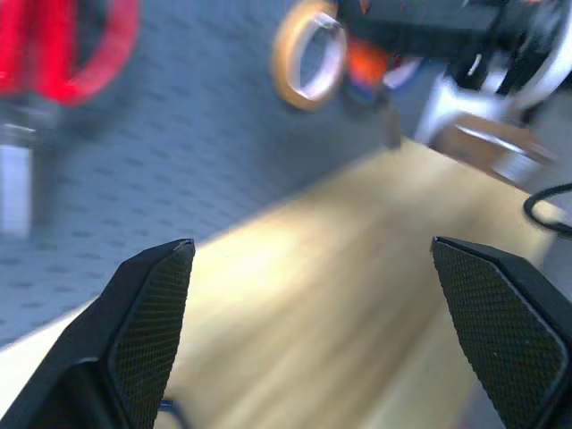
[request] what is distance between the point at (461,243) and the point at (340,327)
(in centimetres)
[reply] I get 27.0 cm.
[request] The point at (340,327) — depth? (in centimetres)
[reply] Roughly 34.6 cm from the viewpoint.
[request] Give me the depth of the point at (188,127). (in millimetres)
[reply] Somewhere near 295 mm.
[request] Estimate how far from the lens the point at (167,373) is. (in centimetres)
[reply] 8.0 cm.
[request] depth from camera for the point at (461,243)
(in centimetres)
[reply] The depth is 9.7 cm.
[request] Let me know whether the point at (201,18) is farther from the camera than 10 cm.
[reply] yes
